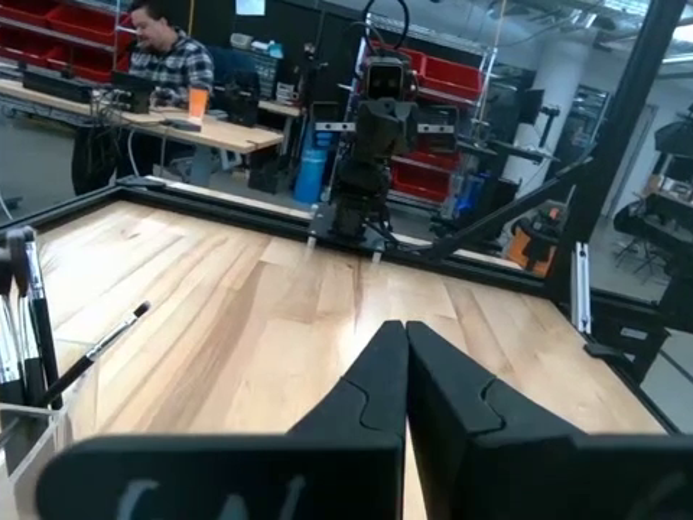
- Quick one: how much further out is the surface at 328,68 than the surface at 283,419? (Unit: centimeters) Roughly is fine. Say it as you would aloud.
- three hundred eighty-three centimetres
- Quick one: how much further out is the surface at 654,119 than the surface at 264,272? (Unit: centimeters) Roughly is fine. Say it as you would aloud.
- three hundred eighty-two centimetres
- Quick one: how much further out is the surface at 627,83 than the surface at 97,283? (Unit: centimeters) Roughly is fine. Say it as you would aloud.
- seventeen centimetres
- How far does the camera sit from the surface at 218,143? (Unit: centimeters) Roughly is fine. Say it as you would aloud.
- one hundred eighty-three centimetres
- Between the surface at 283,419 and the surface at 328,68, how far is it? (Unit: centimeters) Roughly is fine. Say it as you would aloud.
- four hundred twenty-four centimetres
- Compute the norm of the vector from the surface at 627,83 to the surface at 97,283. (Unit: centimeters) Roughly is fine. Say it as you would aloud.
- seventy-four centimetres
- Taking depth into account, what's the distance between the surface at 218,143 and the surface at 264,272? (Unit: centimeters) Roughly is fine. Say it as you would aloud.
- one hundred thirty-five centimetres
